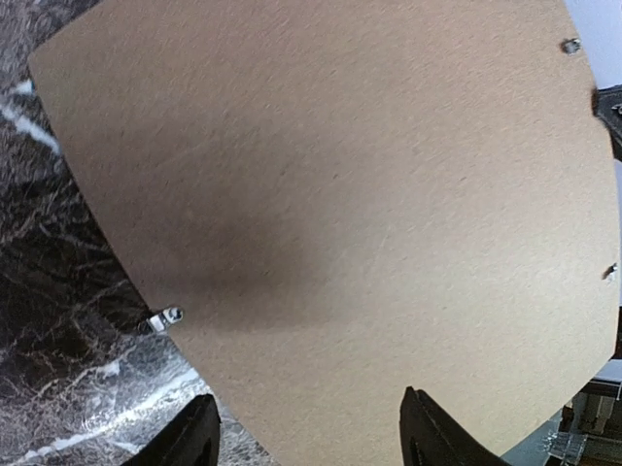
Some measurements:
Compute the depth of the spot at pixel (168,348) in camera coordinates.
~14.5cm
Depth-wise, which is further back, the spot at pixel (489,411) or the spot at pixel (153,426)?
the spot at pixel (489,411)
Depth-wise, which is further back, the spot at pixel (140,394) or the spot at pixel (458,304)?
the spot at pixel (458,304)
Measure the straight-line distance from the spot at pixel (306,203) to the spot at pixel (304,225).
~1.0cm
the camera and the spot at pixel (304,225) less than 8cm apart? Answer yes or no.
no
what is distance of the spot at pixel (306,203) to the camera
~15.3cm
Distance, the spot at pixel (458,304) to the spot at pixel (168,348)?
~16.0cm
